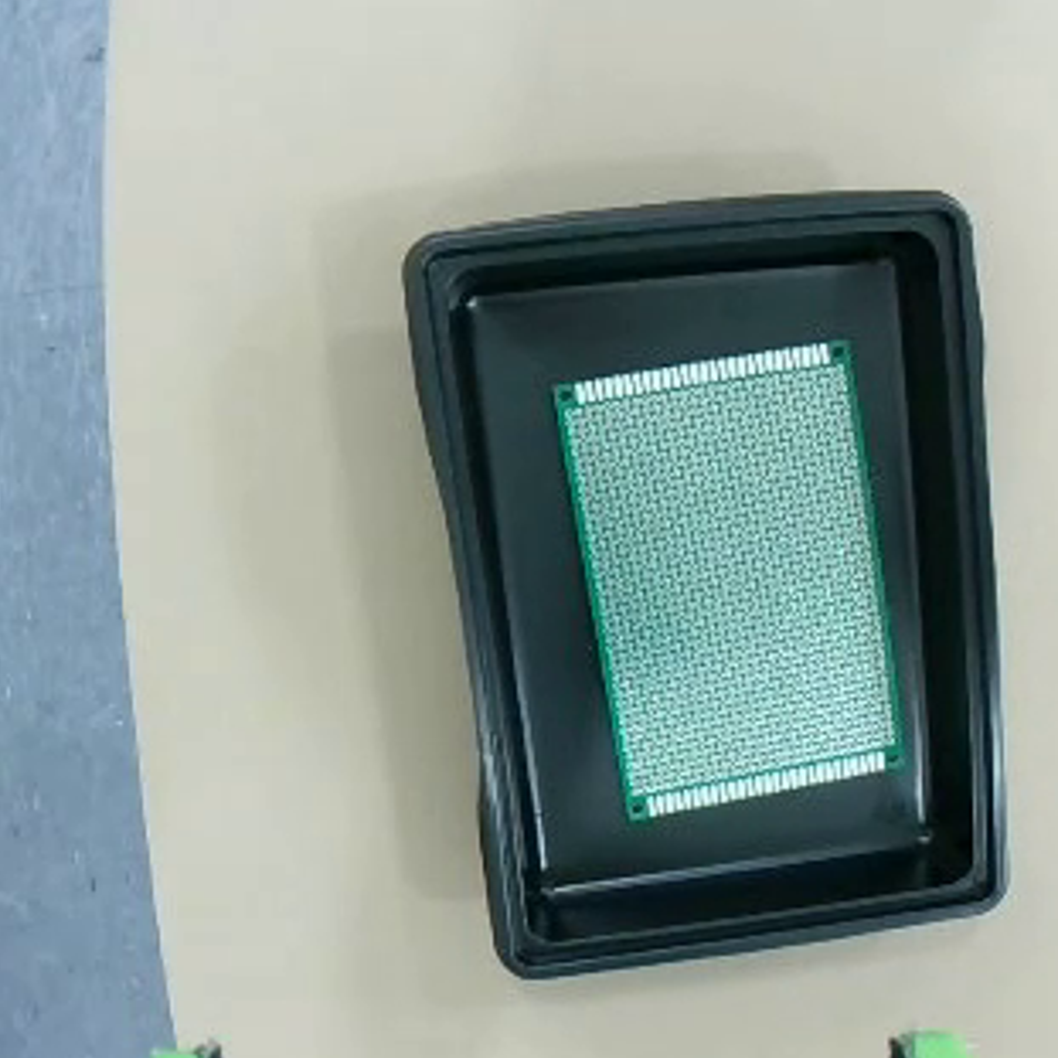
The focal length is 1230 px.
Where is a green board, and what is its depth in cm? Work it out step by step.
Pixel: (712, 471)
Opposite edges: (699, 360), (772, 789)
Span in the image = √((772 - 699)² + (789 - 360)²) = 435 px
True span ≈ 11.9 cm
Distance from the camera = focal length × true span / span in the image = 1230 × 11.9 / 435 = 33.6 cm
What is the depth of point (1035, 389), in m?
0.320
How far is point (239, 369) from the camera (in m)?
0.310
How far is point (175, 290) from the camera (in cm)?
30.4
